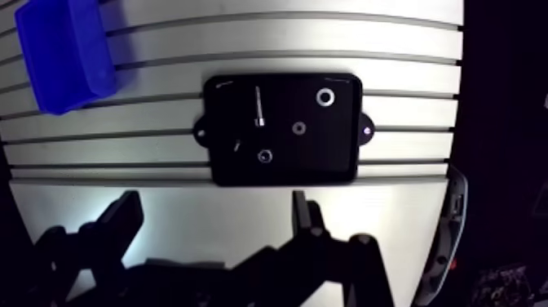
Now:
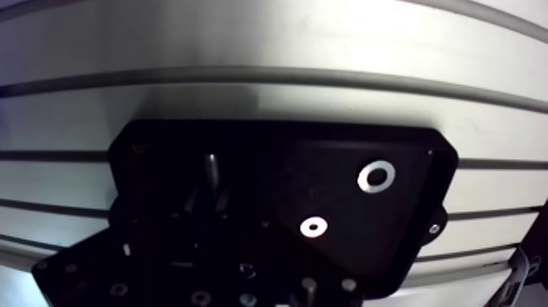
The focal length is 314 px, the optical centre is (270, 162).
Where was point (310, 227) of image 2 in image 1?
[297, 128]
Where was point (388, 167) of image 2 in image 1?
[329, 92]
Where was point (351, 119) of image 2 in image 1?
[308, 70]
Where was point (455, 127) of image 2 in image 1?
[363, 72]
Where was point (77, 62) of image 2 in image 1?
[188, 50]
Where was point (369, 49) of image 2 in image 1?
[310, 39]
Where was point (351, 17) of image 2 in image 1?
[301, 27]
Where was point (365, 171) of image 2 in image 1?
[318, 94]
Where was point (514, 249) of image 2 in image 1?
[446, 165]
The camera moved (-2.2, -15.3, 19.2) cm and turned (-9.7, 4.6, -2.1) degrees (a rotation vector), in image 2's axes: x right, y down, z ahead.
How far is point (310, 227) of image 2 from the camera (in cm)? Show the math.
Same point in image 1: (297, 128)
Lens distortion: small
With the camera's turn undone = (297, 128) rotated by (9.7, -4.6, 2.1) degrees = (274, 73)
Disparity in y = 73 − 227 = -154 px
Pixels from centre = 73 − 162 = -89 px
Depth = (focal length × move down − pixels from centre × move ahead) / disparity = (314 × (-15.3) − (-89) × 19.2) / (-154) = (-4804.2 − (-1708.8)) / (-154) = -3095.4 / (-154) = 20.1 cm
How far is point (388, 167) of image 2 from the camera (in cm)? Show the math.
Same point in image 1: (329, 92)
Lens distortion: too large to triangulate
Depth ≈ 17.5 cm
